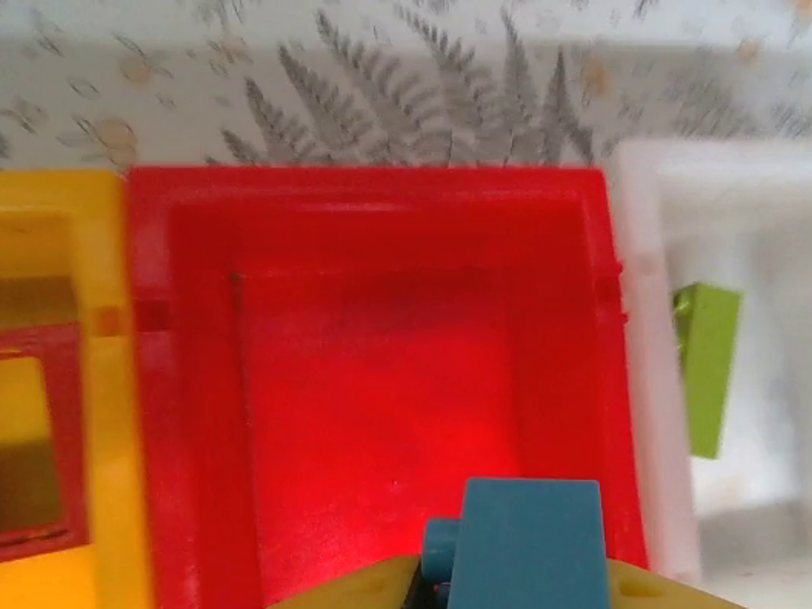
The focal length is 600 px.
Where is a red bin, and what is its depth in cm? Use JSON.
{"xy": [382, 216], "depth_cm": 15.2}
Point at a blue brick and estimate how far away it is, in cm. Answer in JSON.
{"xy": [519, 608], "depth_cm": 6.9}
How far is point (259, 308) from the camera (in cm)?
20.9
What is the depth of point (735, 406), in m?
0.258
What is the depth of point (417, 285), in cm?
22.4
